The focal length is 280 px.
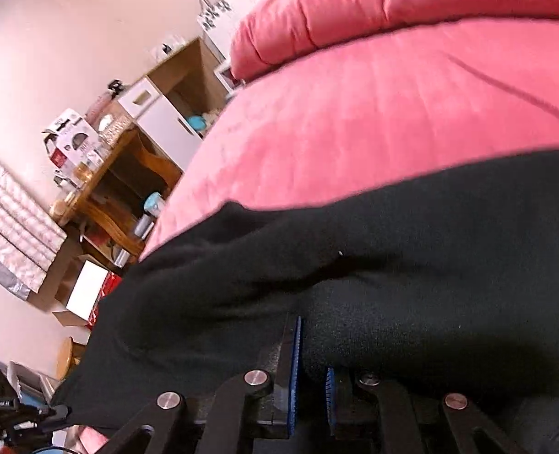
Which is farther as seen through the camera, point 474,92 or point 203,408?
point 474,92

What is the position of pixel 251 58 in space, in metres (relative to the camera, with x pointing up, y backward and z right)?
(0.416, -0.605, -0.080)

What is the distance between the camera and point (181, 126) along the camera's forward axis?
5.051 ft

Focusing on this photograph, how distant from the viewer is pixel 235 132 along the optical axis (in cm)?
49.0

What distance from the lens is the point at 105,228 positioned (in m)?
1.064

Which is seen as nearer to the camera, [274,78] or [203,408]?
[203,408]

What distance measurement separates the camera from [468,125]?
20.2 centimetres

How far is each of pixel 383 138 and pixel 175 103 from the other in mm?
2176

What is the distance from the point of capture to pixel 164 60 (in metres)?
1.490

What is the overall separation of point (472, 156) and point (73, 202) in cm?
134.8

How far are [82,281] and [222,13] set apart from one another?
1.734 metres

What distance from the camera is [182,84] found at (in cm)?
201.0

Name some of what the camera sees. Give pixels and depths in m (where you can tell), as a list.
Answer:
- pants (403, 258)
- pink bed (403, 111): 0.262 m
- wooden side table (115, 185): 1.399 m

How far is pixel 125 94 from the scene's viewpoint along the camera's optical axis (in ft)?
4.001

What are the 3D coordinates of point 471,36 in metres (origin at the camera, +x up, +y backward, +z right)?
(0.333, -0.309, 0.307)

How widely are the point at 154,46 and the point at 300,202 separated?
2341 mm

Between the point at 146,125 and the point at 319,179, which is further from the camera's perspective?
the point at 146,125

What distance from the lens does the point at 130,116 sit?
1225mm
